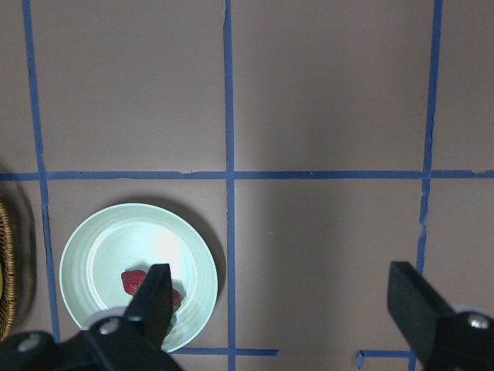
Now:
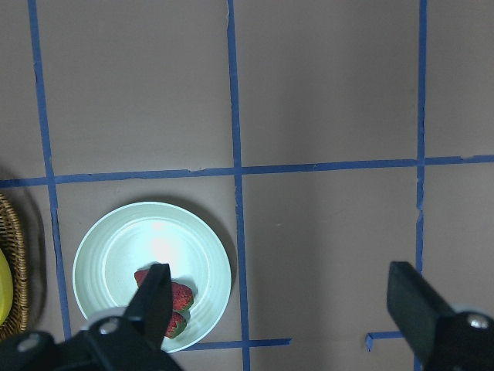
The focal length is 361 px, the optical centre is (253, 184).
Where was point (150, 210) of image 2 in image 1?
[138, 212]
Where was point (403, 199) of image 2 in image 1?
[405, 213]
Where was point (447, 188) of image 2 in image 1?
[454, 204]
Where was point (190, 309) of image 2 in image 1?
[176, 313]
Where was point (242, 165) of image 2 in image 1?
[235, 169]
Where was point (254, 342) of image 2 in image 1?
[240, 350]
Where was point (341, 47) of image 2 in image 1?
[345, 48]
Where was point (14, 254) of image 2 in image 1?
[3, 248]
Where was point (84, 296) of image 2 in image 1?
[71, 294]
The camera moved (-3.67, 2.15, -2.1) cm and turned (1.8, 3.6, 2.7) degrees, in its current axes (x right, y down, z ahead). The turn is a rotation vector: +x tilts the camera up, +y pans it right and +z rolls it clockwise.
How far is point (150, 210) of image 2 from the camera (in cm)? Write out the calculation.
Match in image 1: (138, 212)
Lens distortion: small
Corrected for the turn = (138, 212) rotated by (-1.8, -3.6, -2.7) degrees = (114, 230)
Shift in x = 114 - 150 = -36 px
Pixels from centre = 114 - 253 = -139 px
Depth = (focal length · move right - pixels from centre · move ahead) / shift = (361 · (-3.67) - (-139) · (-2.1)) / (-36) = (-1324.87 - 291.9) / (-36) = -1616.77 / (-36) = 44.9 cm
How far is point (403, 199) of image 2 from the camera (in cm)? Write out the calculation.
Match in image 1: (405, 213)
Lens distortion: small
Corrected for the turn = (405, 213) rotated by (-1.8, -3.6, -2.7) degrees = (381, 217)
Shift in x = 381 - 403 = -22 px
Pixels from centre = 381 - 253 = 128 px
Depth = (focal length · move right - pixels from centre · move ahead) / shift = (361 · (-3.67) - 128 · (-2.1)) / (-22) = (-1324.87 - (-268.8)) / (-22) = -1056.07 / (-22) = 48.0 cm
